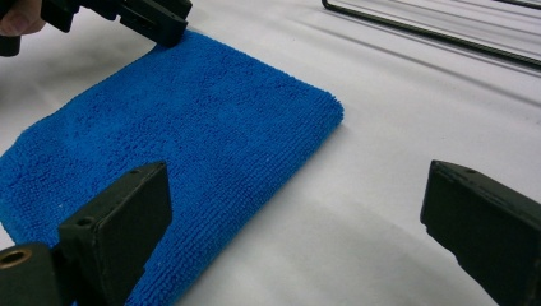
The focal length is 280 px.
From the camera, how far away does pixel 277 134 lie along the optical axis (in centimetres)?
14.6

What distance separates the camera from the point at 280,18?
22.9 cm

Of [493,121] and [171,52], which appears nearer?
[493,121]

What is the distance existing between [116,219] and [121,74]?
0.540 ft

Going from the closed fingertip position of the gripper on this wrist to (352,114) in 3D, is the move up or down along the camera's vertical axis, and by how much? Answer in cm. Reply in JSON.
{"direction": "up", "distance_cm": 2.9}

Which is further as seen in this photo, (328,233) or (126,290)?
(328,233)

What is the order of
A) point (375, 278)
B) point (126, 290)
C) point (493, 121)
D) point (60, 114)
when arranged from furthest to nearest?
point (60, 114), point (493, 121), point (375, 278), point (126, 290)

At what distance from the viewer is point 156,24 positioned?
0.191 metres

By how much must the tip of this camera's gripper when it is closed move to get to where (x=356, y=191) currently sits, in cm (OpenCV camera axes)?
(3.3, 1.3, 2.3)

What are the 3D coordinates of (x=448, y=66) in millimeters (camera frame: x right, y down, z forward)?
(110, -53, 169)

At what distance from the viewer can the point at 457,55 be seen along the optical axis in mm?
173

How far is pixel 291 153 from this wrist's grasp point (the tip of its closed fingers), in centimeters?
2.8

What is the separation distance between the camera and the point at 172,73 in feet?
0.610

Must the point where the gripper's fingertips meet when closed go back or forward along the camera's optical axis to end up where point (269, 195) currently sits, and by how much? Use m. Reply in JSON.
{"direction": "forward", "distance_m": 0.023}

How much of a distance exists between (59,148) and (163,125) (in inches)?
2.48

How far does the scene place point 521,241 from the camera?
0.060 m

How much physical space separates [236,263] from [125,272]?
0.222ft

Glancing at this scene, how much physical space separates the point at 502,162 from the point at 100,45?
12.38 inches

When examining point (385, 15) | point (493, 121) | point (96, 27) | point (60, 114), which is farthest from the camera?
point (96, 27)

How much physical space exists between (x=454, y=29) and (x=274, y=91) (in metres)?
0.134

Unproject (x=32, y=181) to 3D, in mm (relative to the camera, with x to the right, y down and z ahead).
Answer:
(-128, 16, 148)

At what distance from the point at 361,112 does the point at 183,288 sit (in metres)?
0.128

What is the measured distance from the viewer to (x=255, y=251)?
0.127 m

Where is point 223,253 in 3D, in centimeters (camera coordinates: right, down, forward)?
(-2.2, 4.7, 13.0)

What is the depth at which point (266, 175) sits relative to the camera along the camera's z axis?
0.135m

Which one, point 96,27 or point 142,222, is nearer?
point 142,222

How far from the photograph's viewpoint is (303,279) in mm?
117
